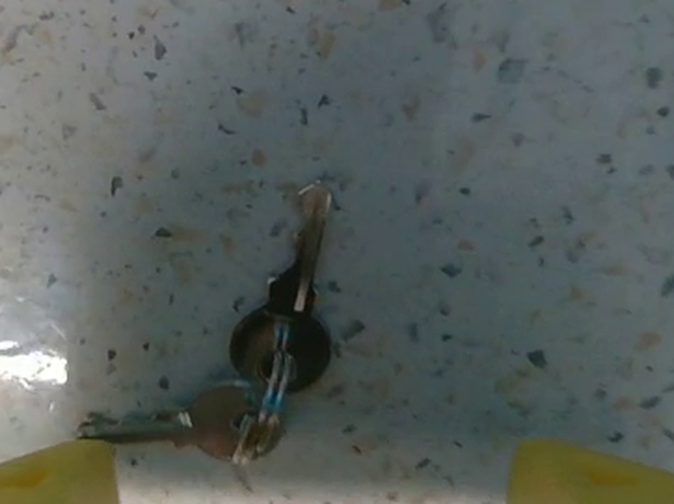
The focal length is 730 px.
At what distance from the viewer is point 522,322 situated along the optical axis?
0.102m

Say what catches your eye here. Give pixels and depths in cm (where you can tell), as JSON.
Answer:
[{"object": "small ring", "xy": [280, 348]}, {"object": "key", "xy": [295, 283], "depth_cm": 9.9}, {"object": "counter", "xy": [633, 30], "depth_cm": 9.1}]

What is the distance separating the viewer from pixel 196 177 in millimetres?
96

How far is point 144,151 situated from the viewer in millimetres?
95

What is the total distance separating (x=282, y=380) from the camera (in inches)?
4.05

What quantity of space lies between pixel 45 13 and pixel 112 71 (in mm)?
11

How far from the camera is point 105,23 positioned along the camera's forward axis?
3.53 inches

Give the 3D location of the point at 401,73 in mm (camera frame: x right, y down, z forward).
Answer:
(8, -23, 92)

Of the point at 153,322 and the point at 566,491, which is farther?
the point at 153,322

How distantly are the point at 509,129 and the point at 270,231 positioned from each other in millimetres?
34

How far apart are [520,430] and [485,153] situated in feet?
0.134

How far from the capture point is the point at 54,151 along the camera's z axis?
3.72 inches

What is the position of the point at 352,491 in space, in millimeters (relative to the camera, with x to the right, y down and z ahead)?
(2, 35, 110)

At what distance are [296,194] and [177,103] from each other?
0.064 ft

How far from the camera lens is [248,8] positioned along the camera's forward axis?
3.52 inches

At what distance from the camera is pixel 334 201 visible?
0.097 meters
